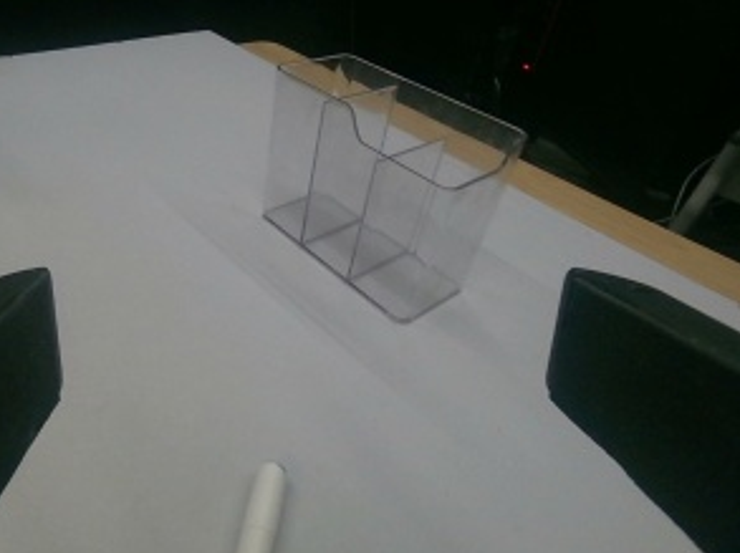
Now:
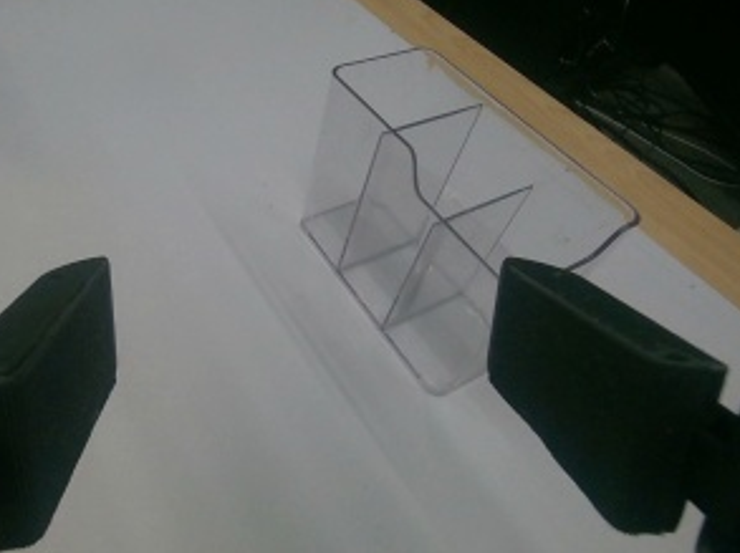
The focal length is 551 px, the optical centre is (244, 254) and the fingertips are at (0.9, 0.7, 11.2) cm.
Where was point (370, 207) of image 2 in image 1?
[319, 198]
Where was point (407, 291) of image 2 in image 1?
[361, 251]
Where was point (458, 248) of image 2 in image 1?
[404, 175]
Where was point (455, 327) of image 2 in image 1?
[407, 273]
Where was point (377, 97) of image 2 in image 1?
[317, 80]
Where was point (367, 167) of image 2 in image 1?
[315, 137]
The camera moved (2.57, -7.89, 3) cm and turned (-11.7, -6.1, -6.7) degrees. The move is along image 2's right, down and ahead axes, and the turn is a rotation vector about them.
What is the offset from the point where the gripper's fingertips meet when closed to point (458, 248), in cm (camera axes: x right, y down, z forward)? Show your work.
Match in image 1: (404, 175)
Lens distortion: small
Corrected for the turn = (404, 175) rotated by (11.7, 6.1, 6.7) degrees = (496, 75)
Shift in y = 75 - 248 = -173 px
Pixels from centre = 75 - 254 = -179 px
Depth = (focal length × move down - pixels from centre × move ahead) / shift = (551 × (-7.89) - (-179) × 3) / (-173) = (-4347.39 - (-537)) / (-173) = -3810.39 / (-173) = 22.0 cm
Right of the camera = (x - centre x) × depth / focal length = (458 - 244) × 22.0 / 551 = 8.5 cm
Down from the camera = (y - centre y) × depth / focal length = (248 - 254) × 22.0 / 551 = -0.2 cm
From the fingertips = (right, down, depth) - fingertips = (8.5, -0.2, 22.0) - (0.9, 0.7, 11.2) = (7.6, -0.9, 10.8) cm
Between the fingers? no
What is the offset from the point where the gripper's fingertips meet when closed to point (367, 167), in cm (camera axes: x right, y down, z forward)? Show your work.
Match in image 1: (315, 137)
Lens distortion: small
Corrected for the turn = (315, 137) rotated by (11.7, 6.1, 6.7) degrees = (404, 22)
Shift in y = 22 - 167 = -145 px
Pixels from centre = 22 - 254 = -232 px
Depth = (focal length × move down - pixels from centre × move ahead) / shift = (551 × (-7.89) - (-232) × 3) / (-145) = (-4347.39 - (-696)) / (-145) = -3651.39 / (-145) = 25.2 cm
Right of the camera = (x - centre x) × depth / focal length = (367 - 244) × 25.2 / 551 = 5.6 cm
Down from the camera = (y - centre y) × depth / focal length = (167 - 254) × 25.2 / 551 = -4.0 cm
From the fingertips = (right, down, depth) - fingertips = (5.6, -4.0, 25.2) - (0.9, 0.7, 11.2) = (4.7, -4.7, 14.0) cm
Between the fingers? no
